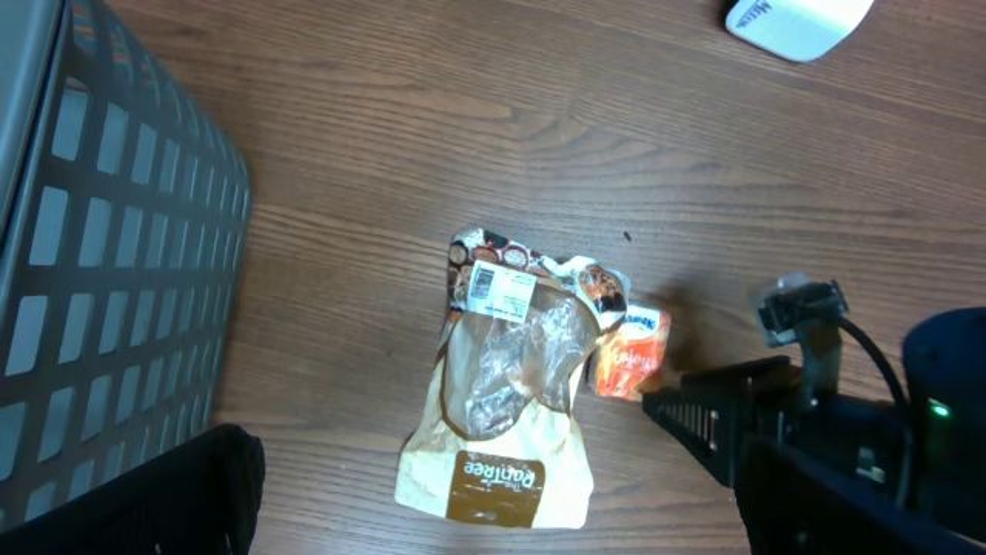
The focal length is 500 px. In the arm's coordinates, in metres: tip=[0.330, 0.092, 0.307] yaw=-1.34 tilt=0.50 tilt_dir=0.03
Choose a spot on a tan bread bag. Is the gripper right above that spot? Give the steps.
Tan bread bag: pixel (495, 464)
Where the gripper would land: (454, 335)
Offset right in the picture ~ 0.031 m
Offset up in the picture ~ -0.096 m
Picture right, in the arm's axes = (cos(yaw), sin(yaw)) = (cos(-1.34), sin(-1.34)) = (0.229, -0.973)
Picture up, in the arm's axes = (-sin(yaw), cos(yaw)) = (0.973, 0.229)
Move = offset right * picture right + offset up * picture up = 0.031 * (0.229, -0.973) + (-0.096) * (0.973, 0.229) = (-0.086, -0.052) m
Goal = tip + move = (0.330, 0.092) + (-0.086, -0.052) = (0.244, 0.040) m
Length of the move = sqrt((-0.086)**2 + (-0.052)**2) = 0.100 m
Lined up (within 0.02 m)? 0.100 >= 0.02, so no
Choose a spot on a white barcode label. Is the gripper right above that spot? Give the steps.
White barcode label: pixel (501, 285)
Where the gripper would land: (454, 335)
Offset right in the picture ~ 0.035 m
Offset up in the picture ~ 0.038 m
Picture right, in the arm's axes = (cos(yaw), sin(yaw)) = (cos(-1.34), sin(-1.34)) = (0.229, -0.973)
Picture up, in the arm's axes = (-sin(yaw), cos(yaw)) = (0.973, 0.229)
Move = offset right * picture right + offset up * picture up = 0.035 * (0.229, -0.973) + 0.038 * (0.973, 0.229) = (0.045, -0.025) m
Goal = tip + move = (0.330, 0.092) + (0.045, -0.025) = (0.375, 0.067) m
Length of the move = sqrt(0.045**2 + (-0.025)**2) = 0.051 m
Lined up (within 0.02 m)? 0.051 >= 0.02, so no
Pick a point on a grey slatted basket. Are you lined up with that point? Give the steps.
Grey slatted basket: pixel (125, 179)
Where the gripper would land: (454, 335)
Offset right in the picture ~ -0.141 m
Offset up in the picture ~ 0.077 m
Picture right, in the arm's axes = (cos(yaw), sin(yaw)) = (cos(-1.34), sin(-1.34)) = (0.229, -0.973)
Picture up, in the arm's axes = (-sin(yaw), cos(yaw)) = (0.973, 0.229)
Move = offset right * picture right + offset up * picture up = -0.141 * (0.229, -0.973) + 0.077 * (0.973, 0.229) = (0.043, 0.155) m
Goal = tip + move = (0.330, 0.092) + (0.043, 0.155) = (0.373, 0.247) m
Length of the move = sqrt(0.043**2 + 0.155**2) = 0.161 m
Lined up (within 0.02 m)? 0.161 >= 0.02, so no
